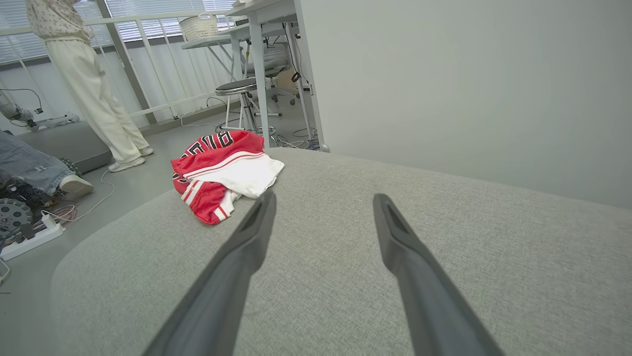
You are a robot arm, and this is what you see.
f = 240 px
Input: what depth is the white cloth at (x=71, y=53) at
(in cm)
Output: It's about 143.7 centimetres away.
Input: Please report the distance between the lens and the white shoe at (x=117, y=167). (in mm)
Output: Maybe 1938 millimetres.
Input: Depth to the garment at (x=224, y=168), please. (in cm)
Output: 42.3 centimetres.
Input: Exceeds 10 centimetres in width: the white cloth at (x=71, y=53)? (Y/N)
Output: Y
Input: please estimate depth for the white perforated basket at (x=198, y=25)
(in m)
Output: That's 1.837 metres.
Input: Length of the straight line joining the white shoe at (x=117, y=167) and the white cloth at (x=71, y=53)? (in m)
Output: Estimated: 0.862 metres.
